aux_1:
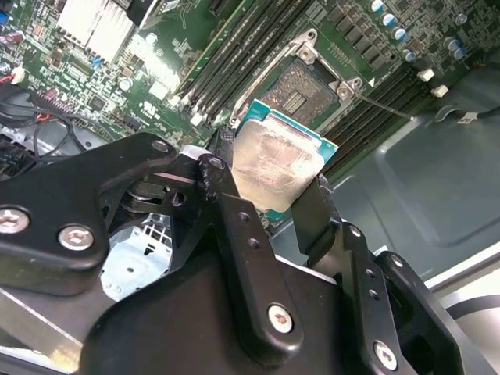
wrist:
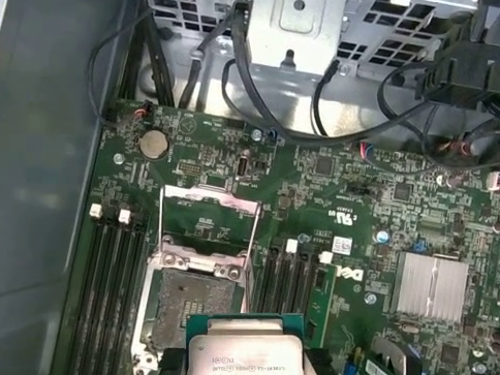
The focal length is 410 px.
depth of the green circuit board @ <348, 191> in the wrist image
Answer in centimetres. 29.8 centimeters
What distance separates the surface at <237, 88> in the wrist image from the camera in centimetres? 31.6 centimeters
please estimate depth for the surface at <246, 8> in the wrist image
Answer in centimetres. 24.8 centimeters
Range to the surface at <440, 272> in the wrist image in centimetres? 28.4 centimeters
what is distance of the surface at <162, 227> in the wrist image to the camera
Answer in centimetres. 28.9 centimeters
